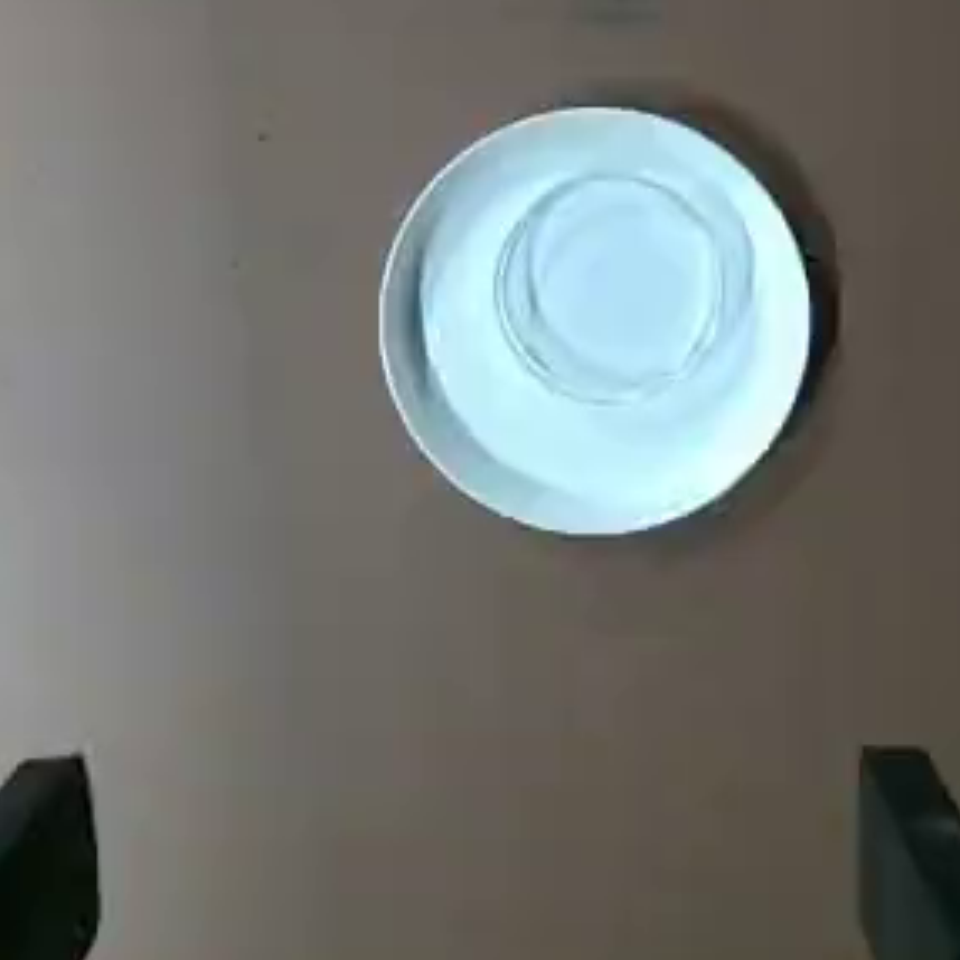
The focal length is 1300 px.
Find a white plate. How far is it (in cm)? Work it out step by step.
Position in the image: (595, 283)
Edges: (380, 320), (810, 320)
Apparent size = 810 - 380 = 430 px
True size: about 18.6 cm
Depth = focal length * true size / apparent size = 1300 * 18.6 / 430 = 56.2 cm
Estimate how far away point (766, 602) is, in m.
0.59
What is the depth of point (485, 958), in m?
0.61
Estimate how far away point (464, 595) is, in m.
0.59
